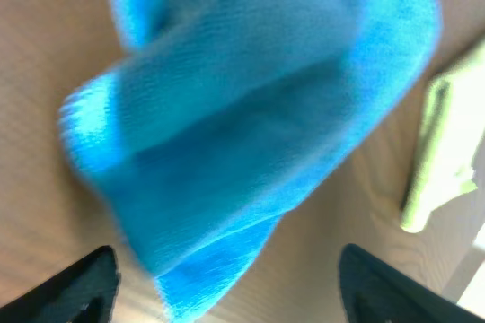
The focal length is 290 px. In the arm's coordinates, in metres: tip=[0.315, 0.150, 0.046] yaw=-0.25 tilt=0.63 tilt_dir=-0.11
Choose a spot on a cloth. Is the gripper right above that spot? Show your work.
Cloth: pixel (466, 91)
Going straight down, the gripper lands at: (180, 225)
Gap right in the image ~ 0.286 m
Gap up in the image ~ 0.036 m
Image right, in the arm's axes = (cos(yaw), sin(yaw)) = (cos(-0.25), sin(-0.25)) = (0.969, -0.247)
Image up, in the arm's axes = (-sin(yaw), cos(yaw)) = (0.247, 0.969)
Move = gap right * image right + gap up * image up = 0.286 * (0.969, -0.247) + 0.036 * (0.247, 0.969) = (0.286, -0.036) m
Target = tip + move = (0.315, 0.150) + (0.286, -0.036) = (0.601, 0.114) m
Distance to move = sqrt(0.286**2 + (-0.036)**2) = 0.288 m
Lined up (within 0.02 m)? 0.288 >= 0.02, so no
